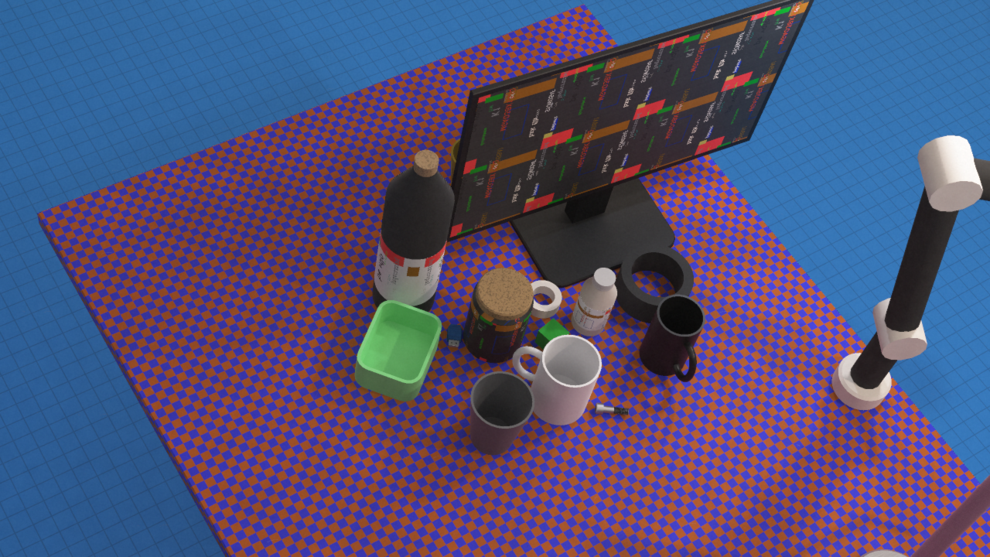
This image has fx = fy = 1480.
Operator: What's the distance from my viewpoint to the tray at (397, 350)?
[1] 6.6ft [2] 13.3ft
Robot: [1]
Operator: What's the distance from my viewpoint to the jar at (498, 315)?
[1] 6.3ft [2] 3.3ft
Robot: [1]
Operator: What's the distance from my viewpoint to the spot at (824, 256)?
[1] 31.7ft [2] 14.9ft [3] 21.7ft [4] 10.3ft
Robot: [4]
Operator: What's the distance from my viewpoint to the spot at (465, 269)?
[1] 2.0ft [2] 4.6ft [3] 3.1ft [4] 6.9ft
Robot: [4]
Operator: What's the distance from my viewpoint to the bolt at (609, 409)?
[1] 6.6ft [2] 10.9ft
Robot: [1]
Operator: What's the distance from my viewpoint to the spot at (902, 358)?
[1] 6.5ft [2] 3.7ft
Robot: [1]
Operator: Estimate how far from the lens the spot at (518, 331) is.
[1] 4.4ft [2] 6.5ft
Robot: [2]
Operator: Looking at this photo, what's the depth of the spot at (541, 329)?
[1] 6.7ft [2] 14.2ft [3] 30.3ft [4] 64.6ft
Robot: [1]
